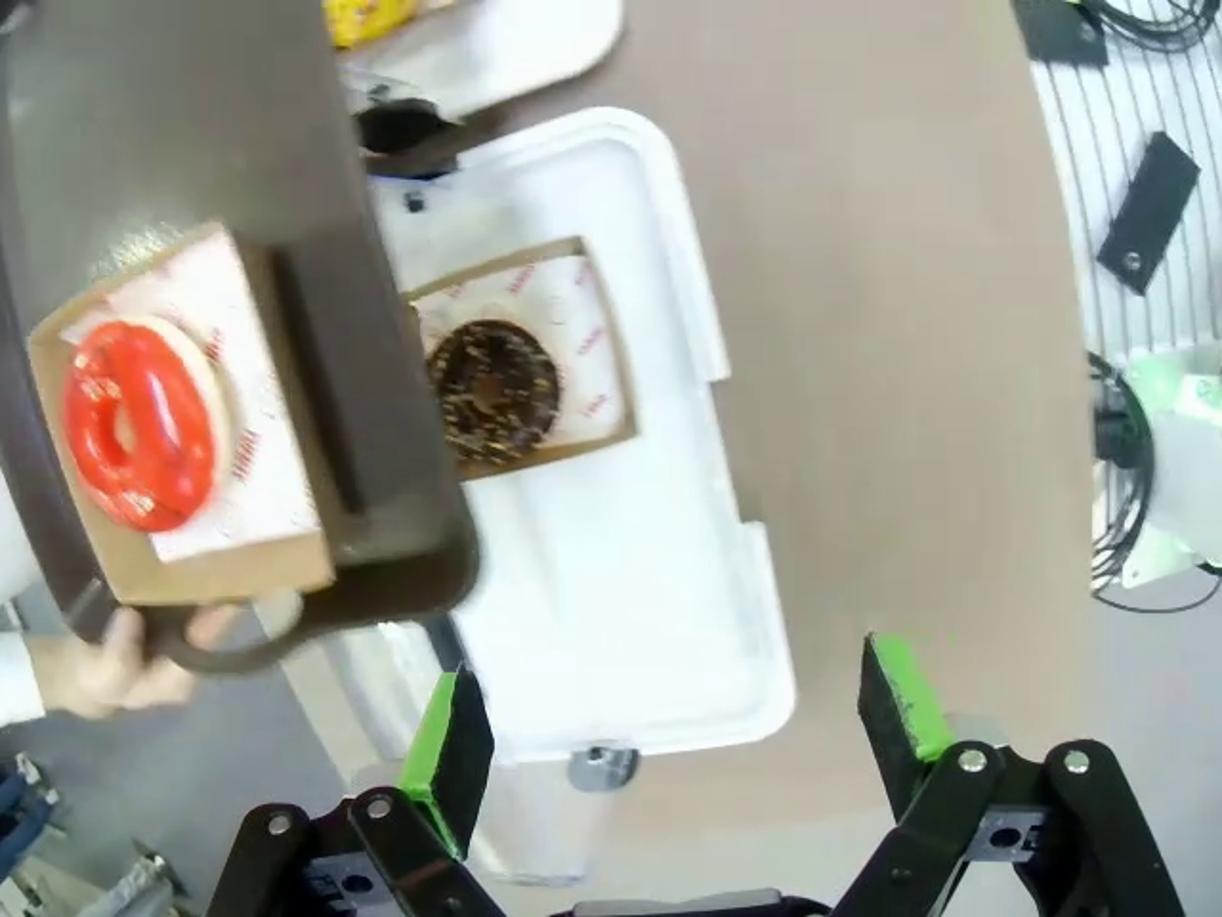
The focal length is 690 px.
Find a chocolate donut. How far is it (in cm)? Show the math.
Location: (493, 373)
Opposite edges: (482, 321), (515, 458)
Size in pixels = sqrt((515 - 482)^2 + (458 - 321)^2) = 141 px
True size: about 9.0 cm
Distance from the camera = focal length * true size / size in pixels = 690 * 9.0 / 141 = 44.0 cm
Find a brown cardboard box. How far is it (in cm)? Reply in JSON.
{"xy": [294, 562], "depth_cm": 23.2}
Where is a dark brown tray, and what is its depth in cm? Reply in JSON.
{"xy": [172, 119], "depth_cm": 21.7}
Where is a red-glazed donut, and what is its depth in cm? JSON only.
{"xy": [142, 386], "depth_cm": 20.9}
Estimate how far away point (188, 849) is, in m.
2.437
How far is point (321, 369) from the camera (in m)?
0.229
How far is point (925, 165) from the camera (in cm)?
37.3
